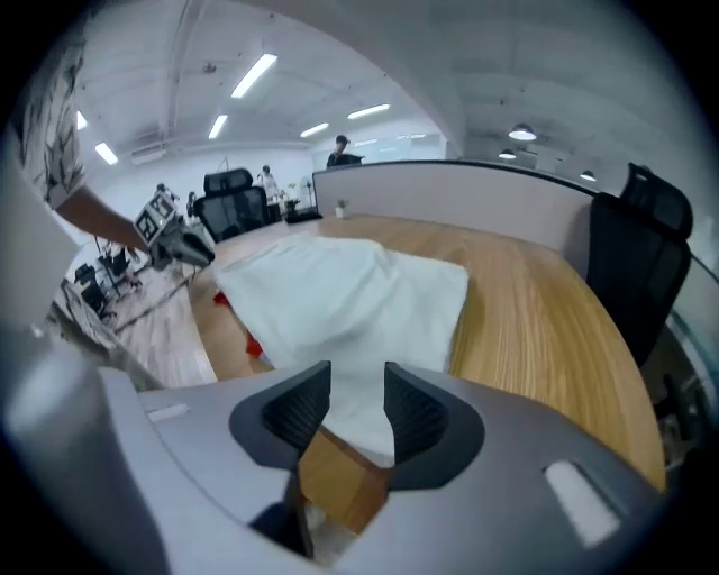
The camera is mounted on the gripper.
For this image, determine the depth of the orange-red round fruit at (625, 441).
I can't spot any orange-red round fruit.
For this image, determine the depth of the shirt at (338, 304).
Depth: 213 mm.
